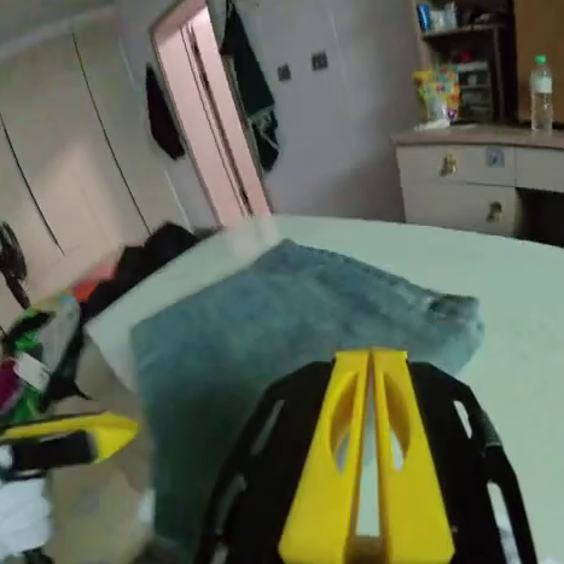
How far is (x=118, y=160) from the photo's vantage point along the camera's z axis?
3306 mm

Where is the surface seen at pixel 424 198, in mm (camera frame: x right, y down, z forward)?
(575, -368, 1342)

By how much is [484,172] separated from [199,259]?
40.66 inches

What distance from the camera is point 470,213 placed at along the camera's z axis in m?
1.218

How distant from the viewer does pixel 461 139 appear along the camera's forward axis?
1.077 m

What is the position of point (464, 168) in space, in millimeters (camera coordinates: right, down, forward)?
(648, -454, 1136)

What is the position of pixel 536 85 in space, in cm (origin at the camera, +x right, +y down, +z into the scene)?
(81.2, -75.4, 89.0)

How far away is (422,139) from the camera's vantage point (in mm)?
1196

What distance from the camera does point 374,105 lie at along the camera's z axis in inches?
73.88

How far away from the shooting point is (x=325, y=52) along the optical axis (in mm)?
1892

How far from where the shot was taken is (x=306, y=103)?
2.189m

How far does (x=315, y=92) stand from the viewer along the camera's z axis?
6.876 feet

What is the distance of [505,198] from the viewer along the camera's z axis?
3.529ft
